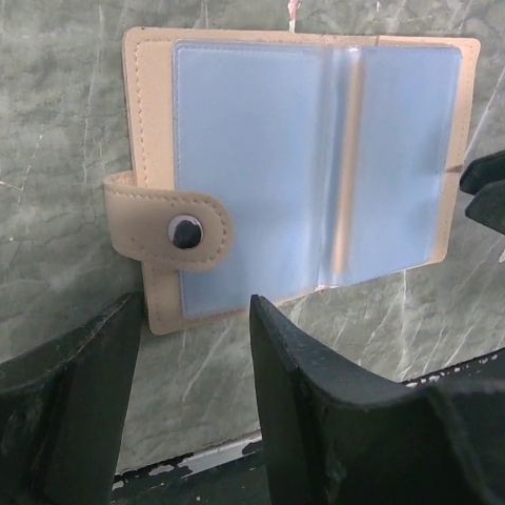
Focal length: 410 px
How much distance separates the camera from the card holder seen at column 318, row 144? Approximately 16.0 centimetres.
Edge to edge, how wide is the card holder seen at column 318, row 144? Approximately 10.2 centimetres.
